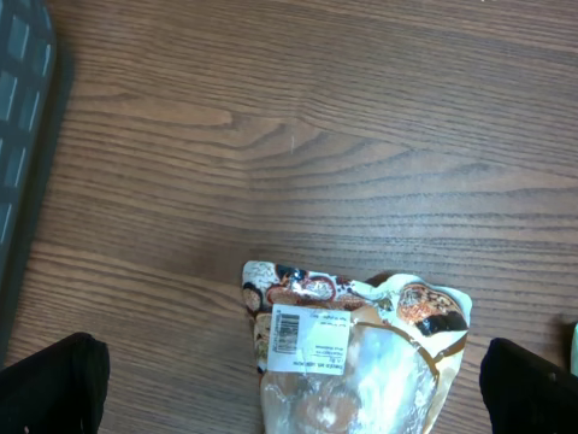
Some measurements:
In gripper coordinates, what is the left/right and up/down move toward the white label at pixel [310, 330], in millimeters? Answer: right by 13 millimeters; down by 95 millimeters
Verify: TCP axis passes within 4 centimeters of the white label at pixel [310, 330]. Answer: nope
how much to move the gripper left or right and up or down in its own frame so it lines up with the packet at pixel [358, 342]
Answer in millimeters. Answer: right by 44 millimeters; down by 107 millimeters
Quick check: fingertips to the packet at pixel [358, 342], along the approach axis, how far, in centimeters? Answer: 11.6 centimeters
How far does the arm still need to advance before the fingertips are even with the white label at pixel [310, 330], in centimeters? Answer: 11.4 centimeters
